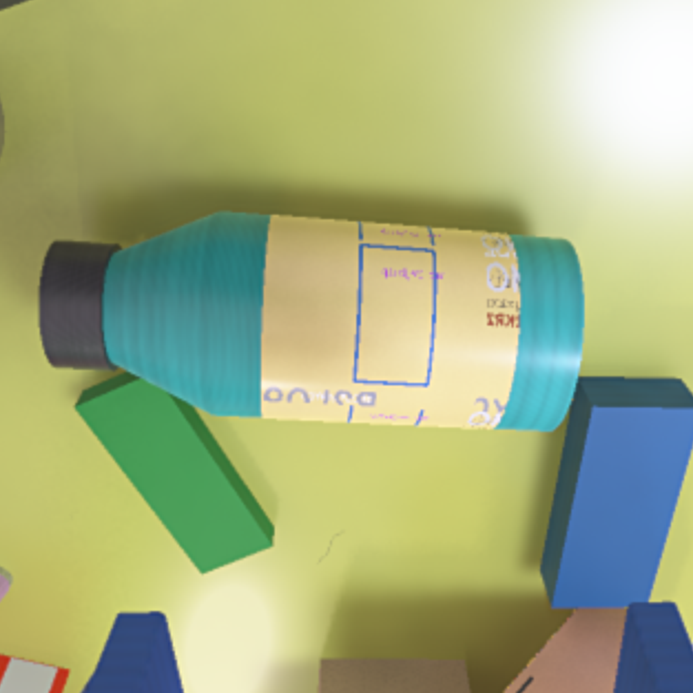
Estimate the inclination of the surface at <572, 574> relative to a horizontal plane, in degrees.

roughly 1°

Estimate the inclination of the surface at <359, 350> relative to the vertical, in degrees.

roughly 80°

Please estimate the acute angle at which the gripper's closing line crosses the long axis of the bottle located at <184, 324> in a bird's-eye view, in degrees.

roughly 7°

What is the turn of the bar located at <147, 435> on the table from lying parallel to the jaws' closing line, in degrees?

roughly 68°

